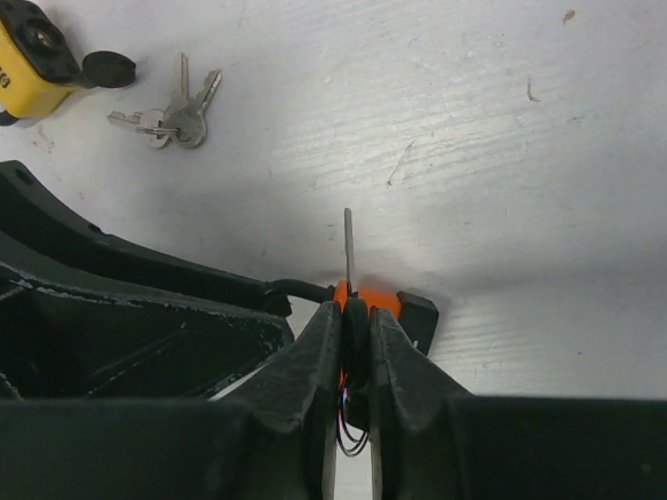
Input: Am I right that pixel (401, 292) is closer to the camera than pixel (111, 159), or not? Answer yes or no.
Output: yes
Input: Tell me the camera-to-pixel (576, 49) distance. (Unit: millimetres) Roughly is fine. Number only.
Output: 176
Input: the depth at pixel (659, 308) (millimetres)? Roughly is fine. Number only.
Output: 178
